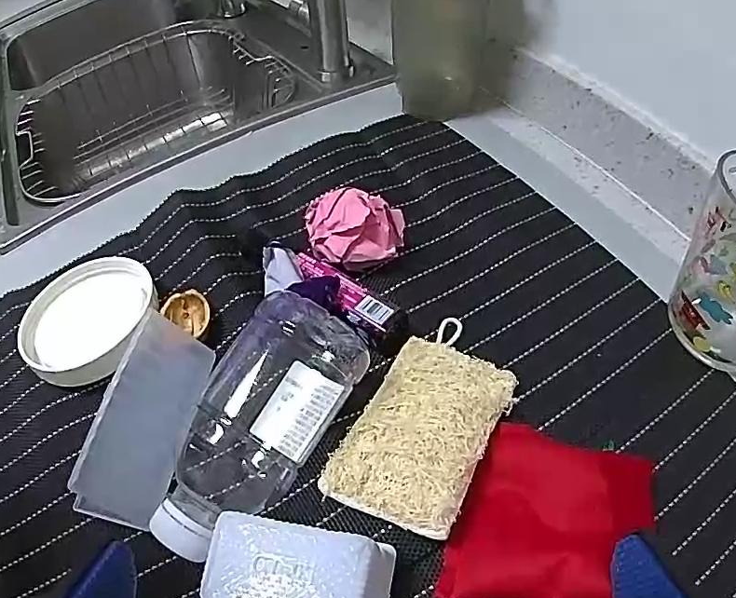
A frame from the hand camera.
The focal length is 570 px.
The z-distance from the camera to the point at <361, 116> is 48 centimeters.
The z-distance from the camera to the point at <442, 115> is 47 centimeters.
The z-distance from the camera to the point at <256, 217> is 39 centimeters.
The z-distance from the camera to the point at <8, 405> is 30 centimeters.
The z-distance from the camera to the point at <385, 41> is 59 centimeters.
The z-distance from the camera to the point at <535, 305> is 33 centimeters.
